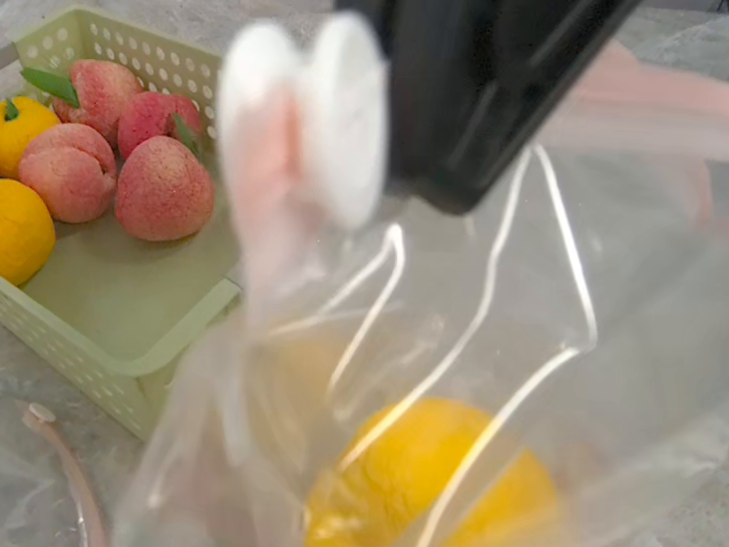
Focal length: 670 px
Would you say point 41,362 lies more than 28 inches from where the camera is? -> Nope
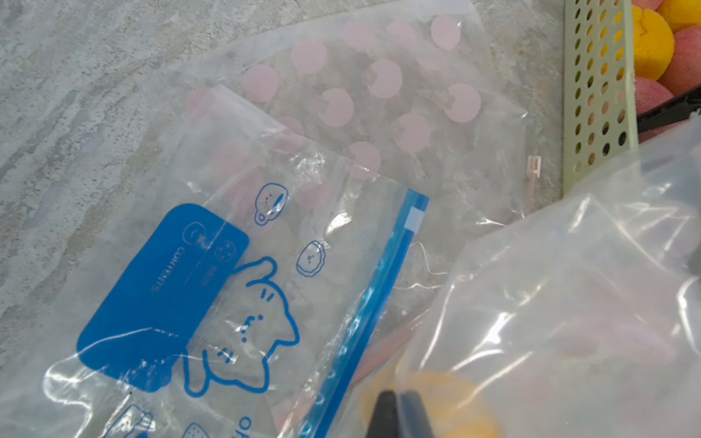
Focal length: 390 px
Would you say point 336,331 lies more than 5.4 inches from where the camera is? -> Yep
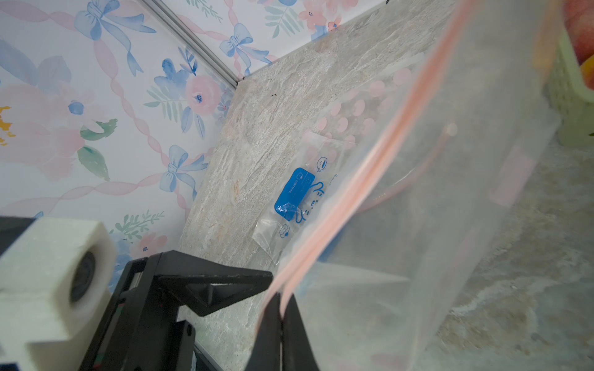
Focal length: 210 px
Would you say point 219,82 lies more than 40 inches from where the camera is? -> Nope
